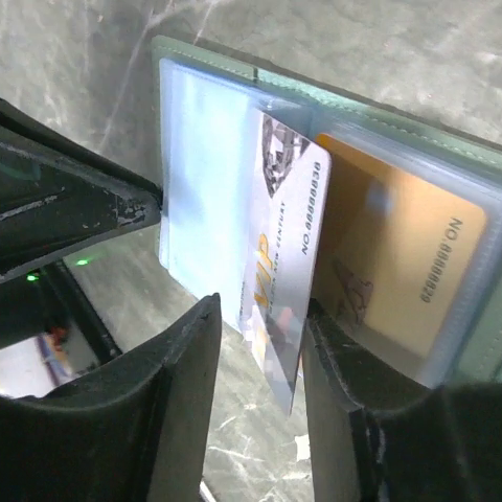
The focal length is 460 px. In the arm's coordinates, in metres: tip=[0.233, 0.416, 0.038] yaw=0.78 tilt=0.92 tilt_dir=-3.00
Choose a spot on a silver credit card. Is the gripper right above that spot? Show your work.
Silver credit card: at (291, 241)
Where the gripper would land: (270, 301)
Error right in the image ≈ 0.012 m
Error up in the image ≈ 0.025 m
Image right, in the arm's axes = (cos(yaw), sin(yaw)) = (cos(0.78), sin(0.78)) = (0.711, 0.703)
Image up, in the arm's axes = (-sin(yaw), cos(yaw)) = (-0.703, 0.711)
Move = error right × image right + error up × image up = 0.012 × (0.711, 0.703) + 0.025 × (-0.703, 0.711) = (-0.009, 0.026) m
New position = tip + move = (0.233, 0.416) + (-0.009, 0.026) = (0.224, 0.442) m
Length of the move = √((-0.009)² + 0.026²) = 0.028 m
Lined up (within 0.02 m)? 0.028 ≥ 0.02, so no
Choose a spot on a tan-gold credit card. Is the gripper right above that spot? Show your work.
Tan-gold credit card: at (395, 263)
Where the gripper would land: (270, 301)
Error right in the image ≈ 0.042 m
Error up in the image ≈ 0.025 m
Image right, in the arm's axes = (cos(yaw), sin(yaw)) = (cos(0.78), sin(0.78)) = (0.711, 0.703)
Image up, in the arm's axes = (-sin(yaw), cos(yaw)) = (-0.703, 0.711)
Move = error right × image right + error up × image up = 0.042 × (0.711, 0.703) + 0.025 × (-0.703, 0.711) = (0.012, 0.047) m
New position = tip + move = (0.233, 0.416) + (0.012, 0.047) = (0.245, 0.463) m
Length of the move = √(0.012² + 0.047²) = 0.049 m
Lined up (within 0.02 m)? 0.049 ≥ 0.02, so no
